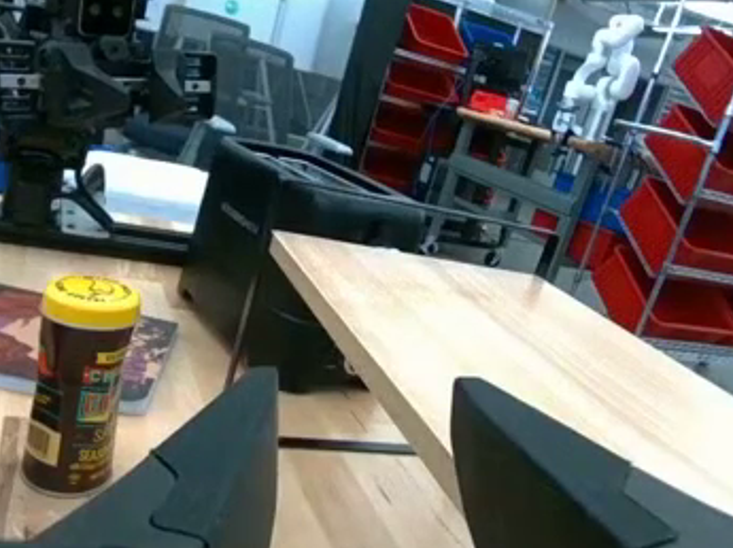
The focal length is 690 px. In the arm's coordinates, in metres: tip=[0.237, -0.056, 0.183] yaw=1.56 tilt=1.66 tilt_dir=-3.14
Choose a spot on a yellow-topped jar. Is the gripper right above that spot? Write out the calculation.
Yellow-topped jar: at (92, 304)
Where the gripper would land: below the image
Error right in the image: about -0.100 m
Error up in the image: about 0.220 m
Image right, in the arm's axes = (cos(yaw), sin(yaw)) = (cos(1.56), sin(1.56)) = (0.011, 1.000)
Image up, in the arm's axes = (-sin(yaw), cos(yaw)) = (-1.000, 0.011)
Move = error right * image right + error up * image up = -0.100 * (0.011, 1.000) + 0.220 * (-1.000, 0.011) = (-0.221, -0.098) m
New position = tip + move = (0.237, -0.056) + (-0.221, -0.098) = (0.016, -0.154) m
Distance to move = sqrt((-0.221)^2 + (-0.098)^2) = 0.242 m
Lined up (within 0.02 m)? 0.242 >= 0.02, so no
